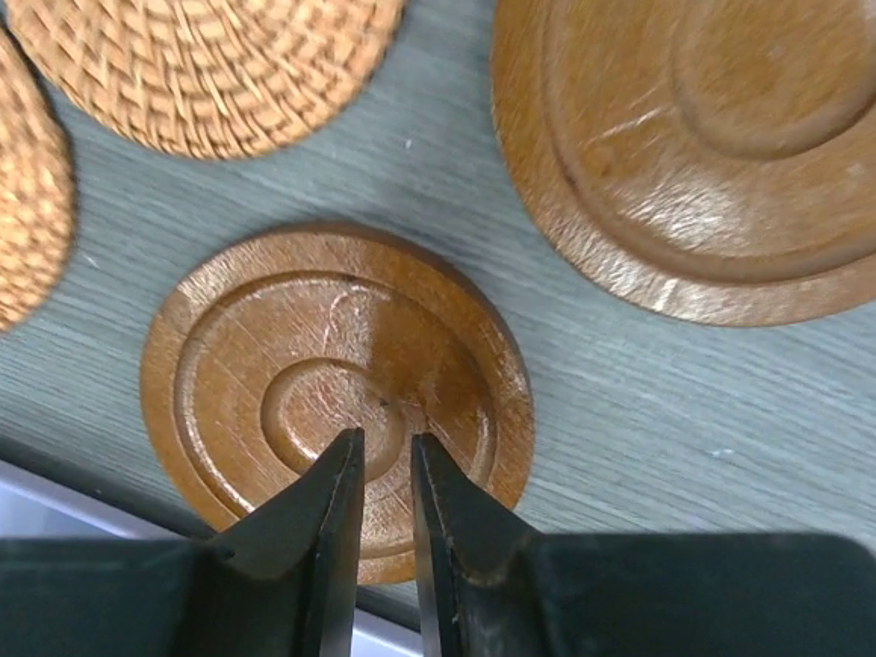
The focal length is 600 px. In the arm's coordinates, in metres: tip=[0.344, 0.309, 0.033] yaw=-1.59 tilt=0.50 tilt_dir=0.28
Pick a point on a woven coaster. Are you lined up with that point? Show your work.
Woven coaster: at (206, 79)
Spot straight below the gripper: (393, 419)
Error right in the picture ~ -0.042 m
Error up in the picture ~ 0.083 m
Picture right, in the arm's axes = (cos(yaw), sin(yaw)) = (cos(-1.59), sin(-1.59)) = (-0.019, -1.000)
Picture up, in the arm's axes = (-sin(yaw), cos(yaw)) = (1.000, -0.019)
Move = error right * picture right + error up * picture up = -0.042 * (-0.019, -1.000) + 0.083 * (1.000, -0.019) = (0.084, 0.040) m
New position = tip + move = (0.344, 0.309) + (0.084, 0.040) = (0.428, 0.349) m
Distance to move = sqrt(0.084**2 + 0.040**2) = 0.093 m
Lined up (within 0.02 m)? 0.093 >= 0.02, so no
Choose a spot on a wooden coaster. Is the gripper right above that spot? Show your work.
Wooden coaster: at (313, 332)
Spot straight below the gripper: (393, 419)
Error right in the picture ~ -0.020 m
Error up in the picture ~ 0.025 m
Picture right, in the arm's axes = (cos(yaw), sin(yaw)) = (cos(-1.59), sin(-1.59)) = (-0.019, -1.000)
Picture up, in the arm's axes = (-sin(yaw), cos(yaw)) = (1.000, -0.019)
Move = error right * picture right + error up * picture up = -0.020 * (-0.019, -1.000) + 0.025 * (1.000, -0.019) = (0.025, 0.020) m
New position = tip + move = (0.344, 0.309) + (0.025, 0.020) = (0.369, 0.329) m
Distance to move = sqrt(0.025**2 + 0.020**2) = 0.032 m
Lined up (within 0.02 m)? 0.032 >= 0.02, so no
